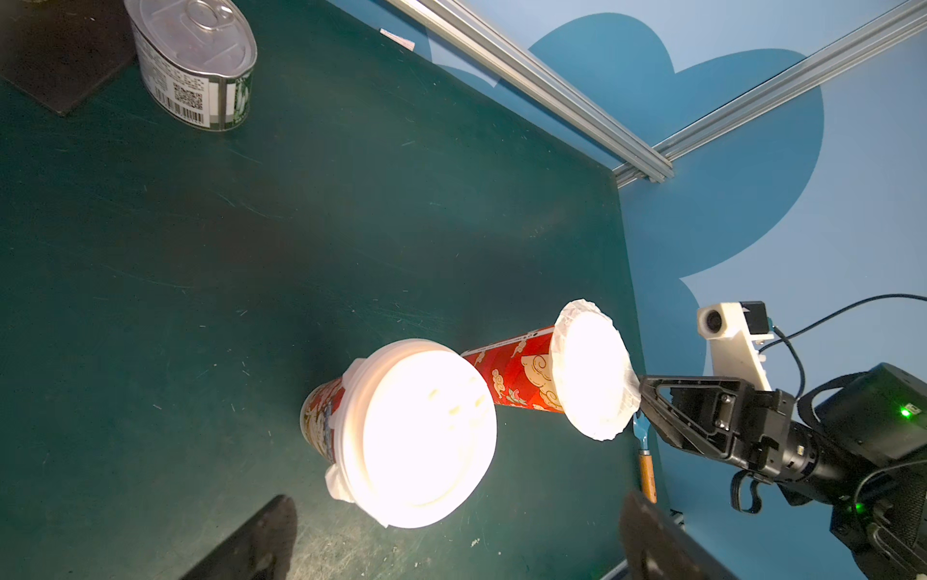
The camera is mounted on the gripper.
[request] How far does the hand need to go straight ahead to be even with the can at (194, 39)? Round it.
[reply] 0.22 metres.
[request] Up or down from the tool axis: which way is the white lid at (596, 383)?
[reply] Down.
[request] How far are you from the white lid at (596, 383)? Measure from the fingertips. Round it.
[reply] 0.21 metres.
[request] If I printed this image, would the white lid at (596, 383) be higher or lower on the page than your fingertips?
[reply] Higher.
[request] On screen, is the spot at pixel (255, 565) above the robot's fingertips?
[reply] No.
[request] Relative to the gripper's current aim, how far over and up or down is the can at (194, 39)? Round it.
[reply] 0.19 metres to the left, then 0.15 metres up.
